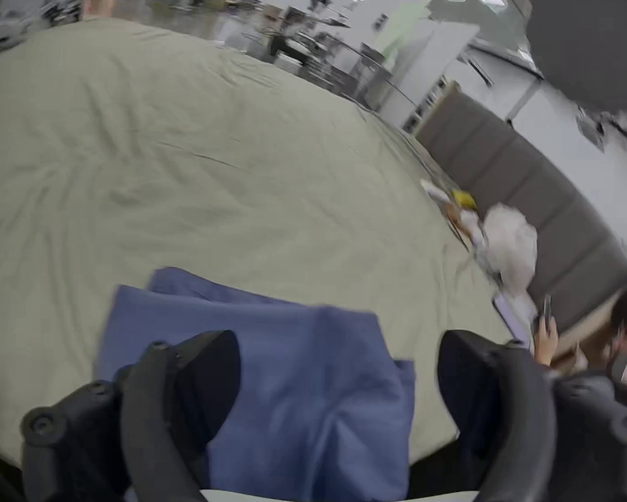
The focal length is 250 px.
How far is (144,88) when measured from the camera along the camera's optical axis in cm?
33.3

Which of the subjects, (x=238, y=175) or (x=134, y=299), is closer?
(x=134, y=299)

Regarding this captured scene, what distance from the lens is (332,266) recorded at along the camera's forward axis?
31.3 cm

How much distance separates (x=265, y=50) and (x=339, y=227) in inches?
175.17

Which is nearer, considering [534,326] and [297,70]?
[534,326]

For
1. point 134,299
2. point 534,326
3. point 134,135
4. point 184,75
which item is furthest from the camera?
point 534,326

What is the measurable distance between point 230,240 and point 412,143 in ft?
3.408

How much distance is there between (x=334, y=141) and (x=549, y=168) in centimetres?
73.5

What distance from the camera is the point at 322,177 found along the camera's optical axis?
17.21 inches

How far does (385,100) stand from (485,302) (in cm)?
352.5

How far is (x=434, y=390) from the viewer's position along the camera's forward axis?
265 mm

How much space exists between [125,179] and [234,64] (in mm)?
640

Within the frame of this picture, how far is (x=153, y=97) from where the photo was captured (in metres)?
0.332

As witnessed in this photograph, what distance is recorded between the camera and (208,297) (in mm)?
209

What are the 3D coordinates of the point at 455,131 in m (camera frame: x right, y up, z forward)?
(0.625, 0.521, 0.916)

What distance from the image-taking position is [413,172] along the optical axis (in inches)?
28.84

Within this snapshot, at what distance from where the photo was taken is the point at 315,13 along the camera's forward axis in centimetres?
261.7

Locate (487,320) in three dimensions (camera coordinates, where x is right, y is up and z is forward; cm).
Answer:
(34.5, -15.3, 42.3)

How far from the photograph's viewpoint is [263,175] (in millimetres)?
355

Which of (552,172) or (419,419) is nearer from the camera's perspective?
(419,419)

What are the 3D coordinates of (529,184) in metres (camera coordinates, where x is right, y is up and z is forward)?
(0.727, 0.206, 0.628)

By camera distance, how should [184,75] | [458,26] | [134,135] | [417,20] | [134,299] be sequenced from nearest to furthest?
[134,299] < [134,135] < [184,75] < [458,26] < [417,20]

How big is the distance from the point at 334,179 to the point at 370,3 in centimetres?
607.7
